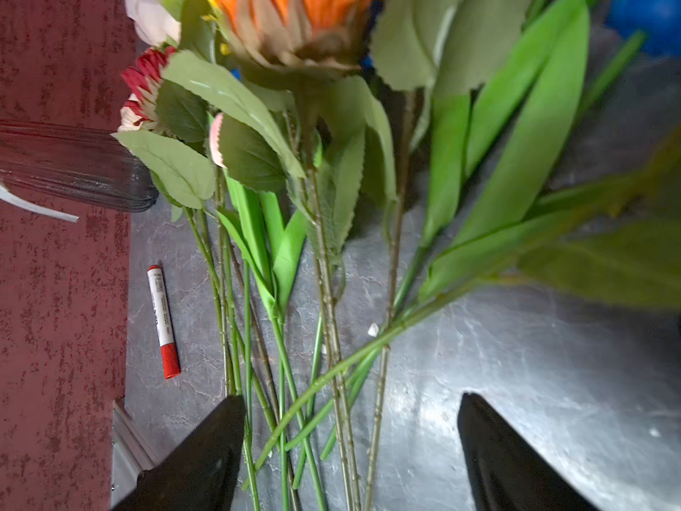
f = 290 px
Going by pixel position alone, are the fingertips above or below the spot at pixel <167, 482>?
above
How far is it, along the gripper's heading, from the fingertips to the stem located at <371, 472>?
1.7 in
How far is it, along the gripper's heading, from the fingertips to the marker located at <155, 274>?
10.7 in
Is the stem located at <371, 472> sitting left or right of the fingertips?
right
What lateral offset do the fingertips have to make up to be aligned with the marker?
left 10.5 in
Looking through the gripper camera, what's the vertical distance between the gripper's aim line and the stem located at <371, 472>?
down 4.5 in
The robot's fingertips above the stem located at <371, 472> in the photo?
yes
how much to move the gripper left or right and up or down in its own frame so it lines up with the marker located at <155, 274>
left 10.5 in, down 4.5 in
